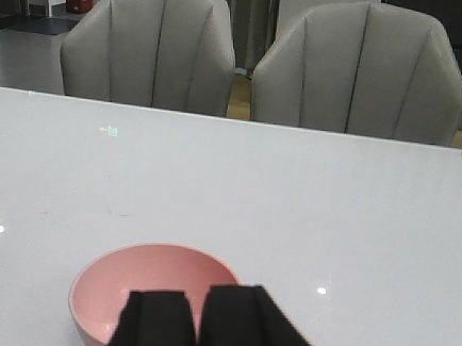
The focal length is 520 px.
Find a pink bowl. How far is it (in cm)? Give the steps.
Pixel: (143, 267)
Edge pixels: (70, 310), (231, 272)
Apparent size = sqrt((231 - 70)^2 + (310 - 272)^2) = 165 px
Real size: about 13.2 cm
Distance from the camera = focal length * real size / apparent size = 520 * 13.2 / 165 = 41.6 cm
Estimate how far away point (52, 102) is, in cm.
98.1
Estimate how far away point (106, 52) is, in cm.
143.5
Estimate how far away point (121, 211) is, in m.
0.63
